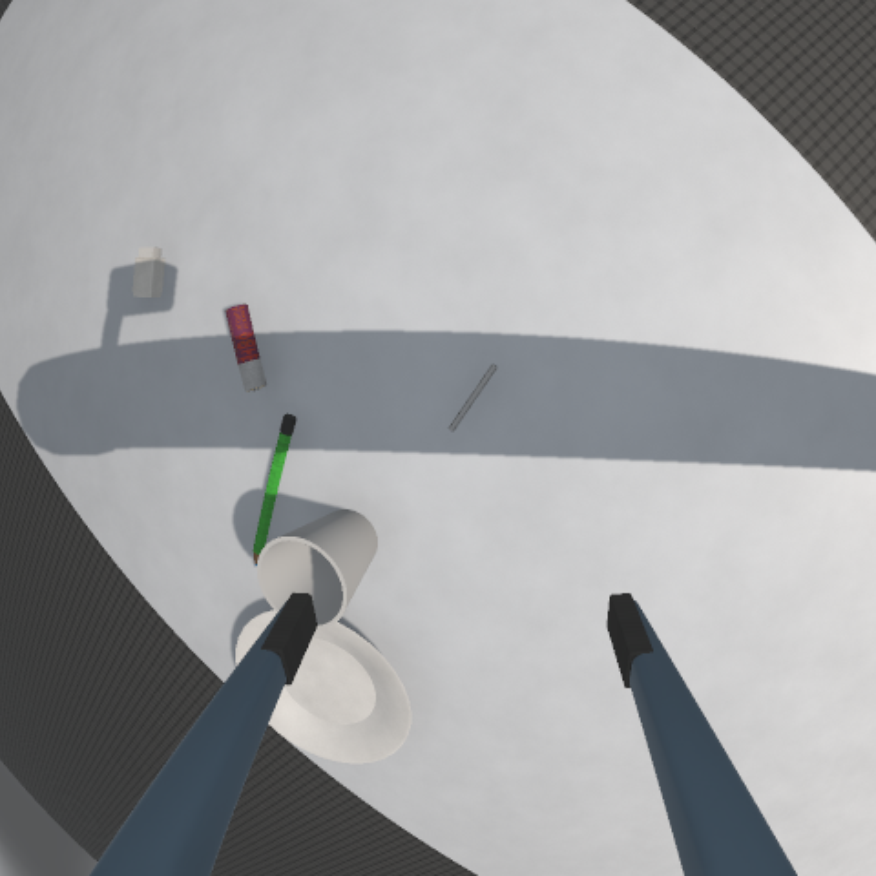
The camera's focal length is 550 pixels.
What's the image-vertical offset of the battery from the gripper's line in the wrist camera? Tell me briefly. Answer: 1.3 in up in the tool frame.
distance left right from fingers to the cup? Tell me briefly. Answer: 5.2 in left to line up with the cup.
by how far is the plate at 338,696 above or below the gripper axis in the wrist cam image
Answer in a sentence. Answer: Moving 10.9 in down aligns it.
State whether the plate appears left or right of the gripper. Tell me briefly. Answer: Hmm, left.
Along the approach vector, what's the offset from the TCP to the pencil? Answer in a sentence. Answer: It's 10.5 in.
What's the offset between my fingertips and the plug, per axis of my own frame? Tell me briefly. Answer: About 11.1 in left, 4.0 in up and 11.6 in forward.
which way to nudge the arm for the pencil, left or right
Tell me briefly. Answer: Left, judging by the image.
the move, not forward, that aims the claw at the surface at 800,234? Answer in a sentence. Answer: 8.5 in right and 4.6 in up should do it.
